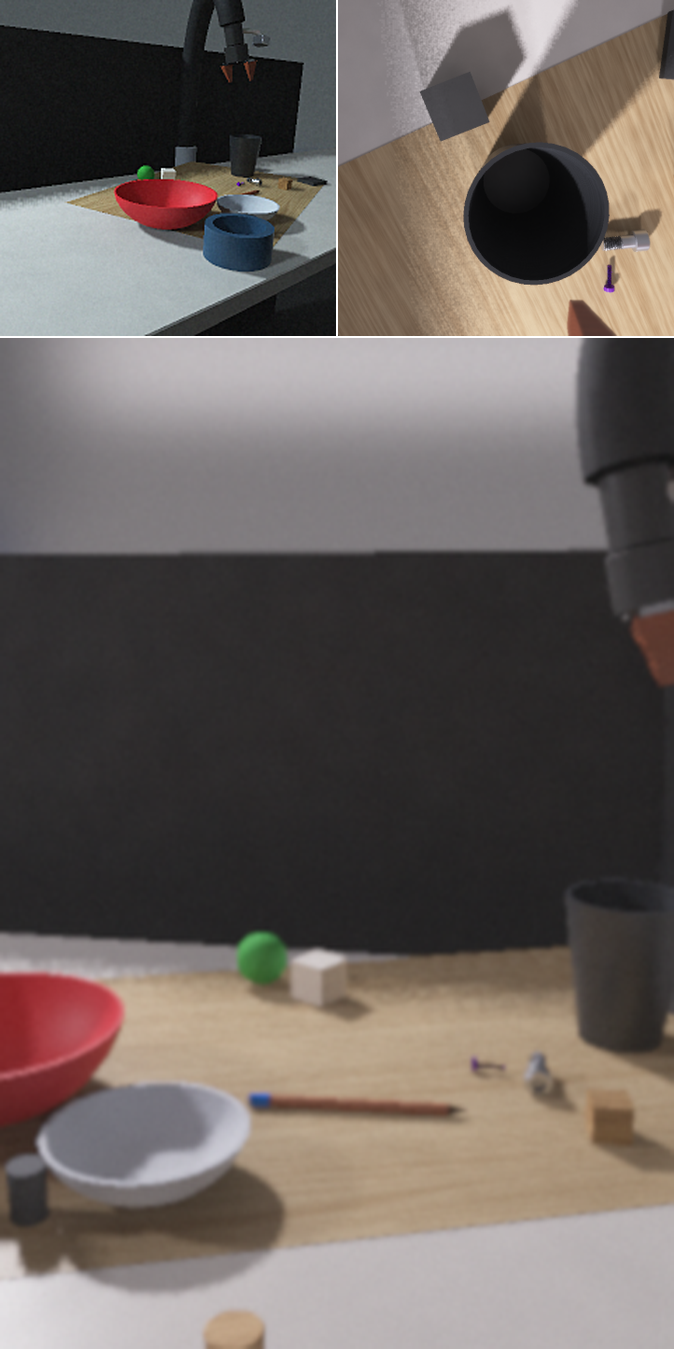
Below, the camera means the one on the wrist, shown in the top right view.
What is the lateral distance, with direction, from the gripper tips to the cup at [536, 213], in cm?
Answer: Close to 5.0 centimeters to the right.
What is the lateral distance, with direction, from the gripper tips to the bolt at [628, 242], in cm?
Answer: Close to 13.0 centimeters to the right.
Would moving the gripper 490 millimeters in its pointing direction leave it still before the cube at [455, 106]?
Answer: no
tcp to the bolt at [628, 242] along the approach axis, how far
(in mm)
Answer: Looks like 232 millimeters.
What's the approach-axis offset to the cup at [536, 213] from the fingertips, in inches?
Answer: 9.1 inches forward.
